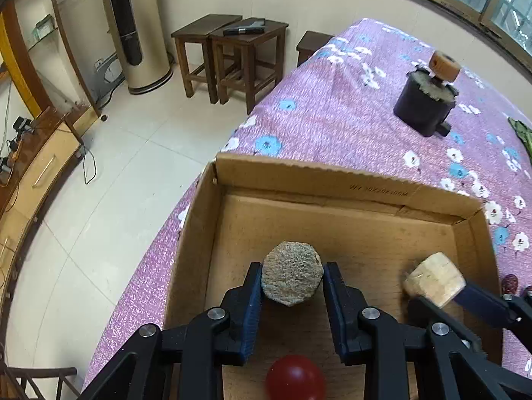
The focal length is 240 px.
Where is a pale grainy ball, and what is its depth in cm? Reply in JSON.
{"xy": [292, 270], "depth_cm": 10.7}
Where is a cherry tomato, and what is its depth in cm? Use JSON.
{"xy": [295, 384], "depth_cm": 8.2}
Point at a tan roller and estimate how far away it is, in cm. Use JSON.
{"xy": [442, 65], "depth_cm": 16.4}
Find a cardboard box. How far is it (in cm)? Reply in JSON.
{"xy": [377, 225], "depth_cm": 15.8}
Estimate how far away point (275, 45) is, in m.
1.116
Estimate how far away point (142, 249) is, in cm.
84.5
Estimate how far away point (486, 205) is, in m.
0.181
